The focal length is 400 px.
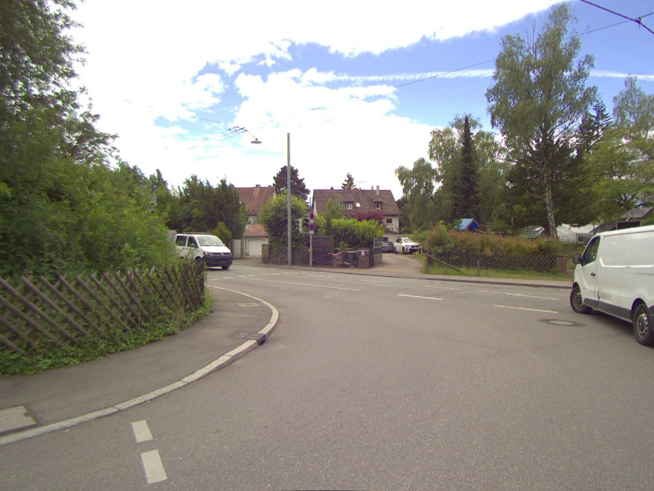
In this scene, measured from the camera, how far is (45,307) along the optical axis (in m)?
4.94

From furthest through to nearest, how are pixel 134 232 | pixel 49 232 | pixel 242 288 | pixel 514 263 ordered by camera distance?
pixel 514 263 > pixel 242 288 > pixel 134 232 > pixel 49 232

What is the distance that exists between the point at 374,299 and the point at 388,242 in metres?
38.9

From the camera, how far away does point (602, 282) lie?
8.28 m

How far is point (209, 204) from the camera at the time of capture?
35.1 meters

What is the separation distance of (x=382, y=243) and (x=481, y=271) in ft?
92.3

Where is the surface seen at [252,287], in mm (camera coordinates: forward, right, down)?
(13940, -2577, 1398)

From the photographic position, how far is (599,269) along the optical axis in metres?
8.45

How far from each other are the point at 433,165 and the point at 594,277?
4135 centimetres

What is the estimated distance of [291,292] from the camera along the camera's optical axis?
12.7 m

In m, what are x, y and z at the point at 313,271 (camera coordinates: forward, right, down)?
(20.00, -0.68, 1.25)

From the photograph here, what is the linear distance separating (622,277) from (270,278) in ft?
39.3

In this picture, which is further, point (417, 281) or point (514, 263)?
point (514, 263)

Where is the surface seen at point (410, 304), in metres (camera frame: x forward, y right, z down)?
(10.37, 2.17, 1.45)

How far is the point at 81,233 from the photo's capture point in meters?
6.87

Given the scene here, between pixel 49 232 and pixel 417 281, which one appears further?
pixel 417 281

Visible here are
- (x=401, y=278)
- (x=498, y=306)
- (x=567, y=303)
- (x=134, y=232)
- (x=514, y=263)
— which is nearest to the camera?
(x=134, y=232)

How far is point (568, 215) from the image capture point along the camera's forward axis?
30.5 metres

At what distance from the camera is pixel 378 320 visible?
8381mm

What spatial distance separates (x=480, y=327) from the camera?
7561 millimetres

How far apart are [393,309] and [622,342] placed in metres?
4.37

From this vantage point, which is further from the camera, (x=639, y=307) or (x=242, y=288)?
(x=242, y=288)

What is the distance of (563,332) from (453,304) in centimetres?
338
